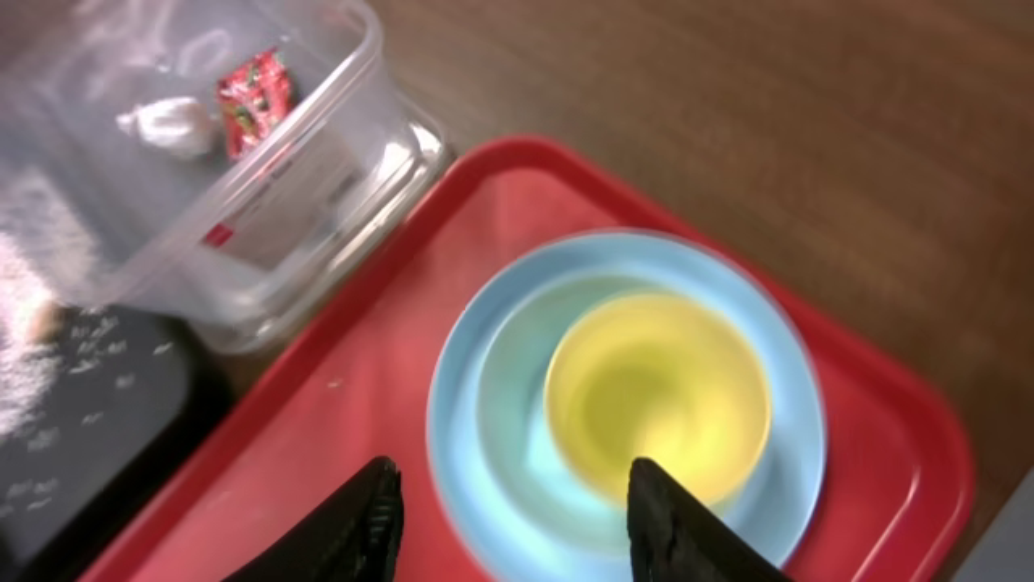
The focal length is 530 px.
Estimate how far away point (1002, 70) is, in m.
0.297
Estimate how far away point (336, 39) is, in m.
0.351
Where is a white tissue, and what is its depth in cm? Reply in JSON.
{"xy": [170, 123], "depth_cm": 31.7}
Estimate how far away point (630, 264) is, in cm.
28.0
